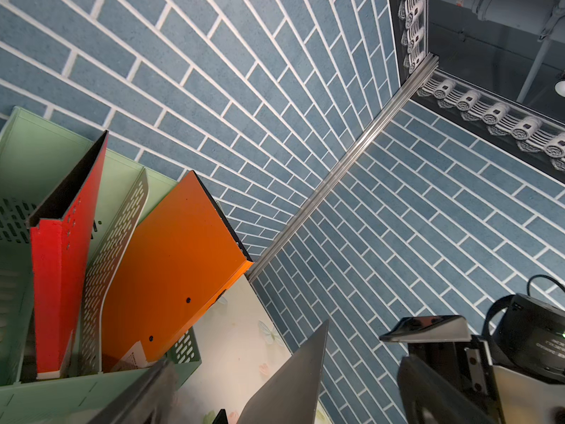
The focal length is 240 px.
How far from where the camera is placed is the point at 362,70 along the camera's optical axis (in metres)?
0.614

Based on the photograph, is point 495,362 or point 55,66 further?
point 55,66

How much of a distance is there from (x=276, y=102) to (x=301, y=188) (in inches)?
12.48

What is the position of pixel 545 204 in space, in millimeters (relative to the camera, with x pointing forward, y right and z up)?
(543, 617, 17)

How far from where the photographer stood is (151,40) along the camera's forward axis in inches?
13.44

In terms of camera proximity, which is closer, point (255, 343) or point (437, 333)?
point (437, 333)

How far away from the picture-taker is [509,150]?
0.597 m

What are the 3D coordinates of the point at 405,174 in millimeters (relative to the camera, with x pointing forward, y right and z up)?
(720, 377, 104)

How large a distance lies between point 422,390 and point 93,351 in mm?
454

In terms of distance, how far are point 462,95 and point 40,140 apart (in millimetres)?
933

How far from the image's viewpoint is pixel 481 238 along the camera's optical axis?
1.945 feet

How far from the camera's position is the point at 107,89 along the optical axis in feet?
1.133

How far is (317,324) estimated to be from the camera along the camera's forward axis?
792 millimetres

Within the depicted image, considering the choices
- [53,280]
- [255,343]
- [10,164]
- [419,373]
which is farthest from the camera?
[255,343]

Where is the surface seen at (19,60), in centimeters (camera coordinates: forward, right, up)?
(28.7, -30.1, 16.2)

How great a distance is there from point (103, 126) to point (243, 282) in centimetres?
63.4

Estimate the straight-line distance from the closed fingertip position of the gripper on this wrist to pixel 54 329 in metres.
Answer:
0.298

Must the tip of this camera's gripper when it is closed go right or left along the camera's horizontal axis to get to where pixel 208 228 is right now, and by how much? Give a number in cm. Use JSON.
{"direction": "left", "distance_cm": 12.2}

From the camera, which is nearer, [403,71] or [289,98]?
[289,98]

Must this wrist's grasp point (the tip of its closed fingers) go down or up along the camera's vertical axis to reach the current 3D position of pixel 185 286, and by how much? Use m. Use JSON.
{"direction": "down", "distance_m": 0.054}

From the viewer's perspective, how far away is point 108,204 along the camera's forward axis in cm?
43.2

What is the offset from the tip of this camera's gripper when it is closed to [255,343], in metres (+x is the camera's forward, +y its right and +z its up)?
(0.596, -0.083, -0.310)

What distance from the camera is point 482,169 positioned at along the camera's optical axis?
24.36 inches

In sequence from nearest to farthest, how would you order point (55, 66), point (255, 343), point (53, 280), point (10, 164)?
1. point (53, 280)
2. point (55, 66)
3. point (10, 164)
4. point (255, 343)

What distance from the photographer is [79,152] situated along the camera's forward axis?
365 mm

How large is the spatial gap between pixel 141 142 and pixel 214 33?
20.4 cm

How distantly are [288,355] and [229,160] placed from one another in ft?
1.951
